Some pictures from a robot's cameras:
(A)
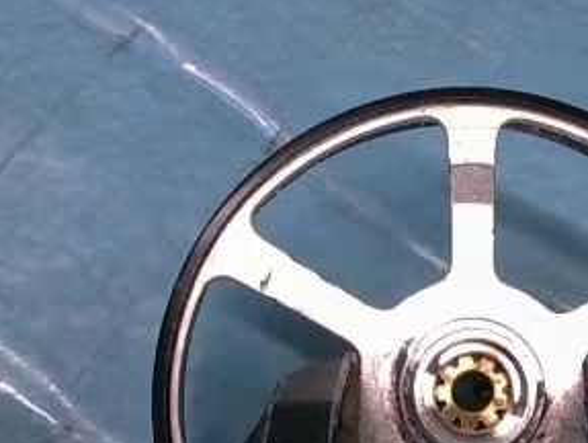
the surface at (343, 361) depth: 88 mm
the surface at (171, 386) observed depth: 98 mm
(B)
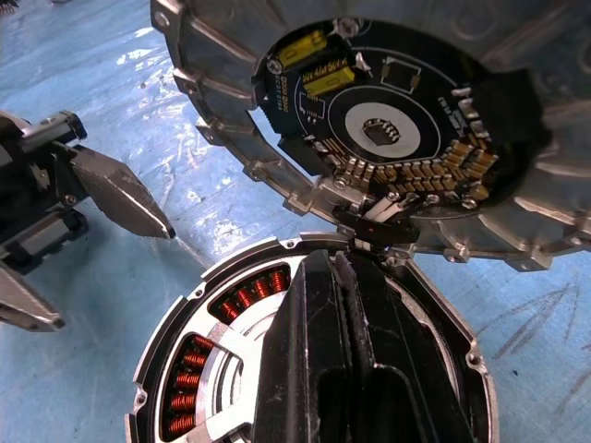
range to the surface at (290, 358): 60 mm
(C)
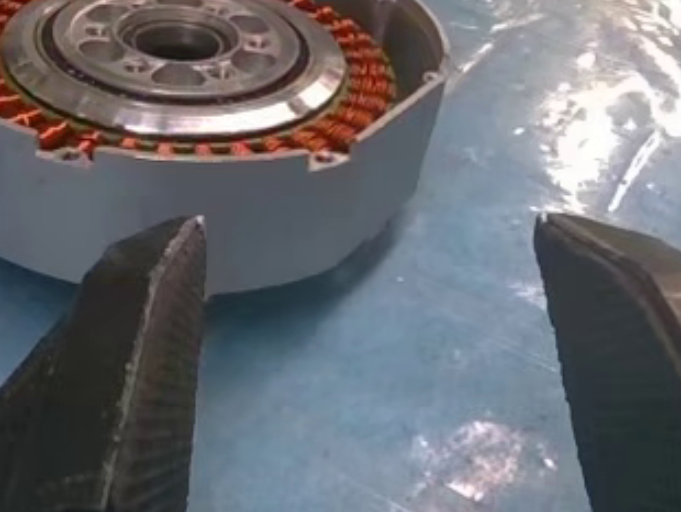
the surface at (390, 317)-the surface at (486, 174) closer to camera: The surface at (390, 317)
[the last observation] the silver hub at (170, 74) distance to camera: 139 mm
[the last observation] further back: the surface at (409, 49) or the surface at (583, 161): The surface at (583, 161)
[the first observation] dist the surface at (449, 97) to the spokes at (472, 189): 12 mm
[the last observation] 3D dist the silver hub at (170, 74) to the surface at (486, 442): 76 mm
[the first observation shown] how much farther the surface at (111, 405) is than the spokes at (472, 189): 31 mm
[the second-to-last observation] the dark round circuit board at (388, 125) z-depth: 75 mm
